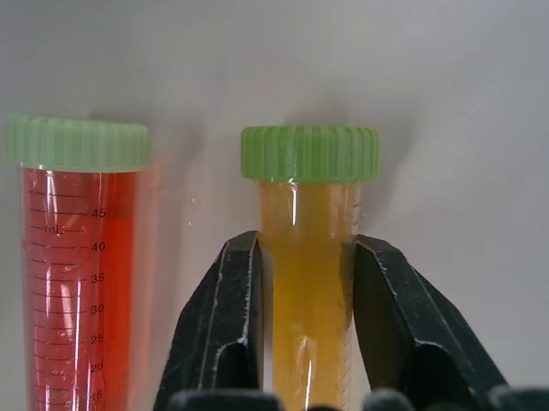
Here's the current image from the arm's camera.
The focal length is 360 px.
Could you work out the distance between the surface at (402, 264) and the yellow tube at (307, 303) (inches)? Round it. 1 in
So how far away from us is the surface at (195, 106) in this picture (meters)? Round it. 0.11 m
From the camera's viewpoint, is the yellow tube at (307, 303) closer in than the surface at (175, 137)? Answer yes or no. yes
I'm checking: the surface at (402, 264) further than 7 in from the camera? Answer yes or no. no
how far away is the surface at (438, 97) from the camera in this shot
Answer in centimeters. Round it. 10 cm
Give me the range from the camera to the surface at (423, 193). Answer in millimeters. 110 mm
